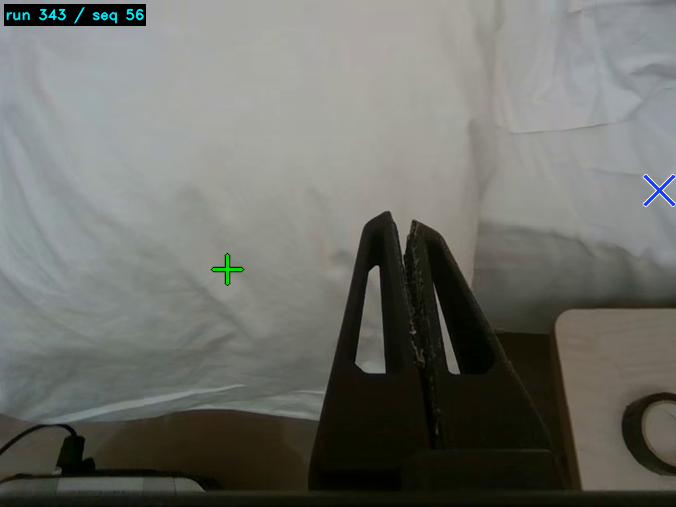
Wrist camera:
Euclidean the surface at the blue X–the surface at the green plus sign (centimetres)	33.2
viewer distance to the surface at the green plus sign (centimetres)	30.4
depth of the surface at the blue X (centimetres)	33.9
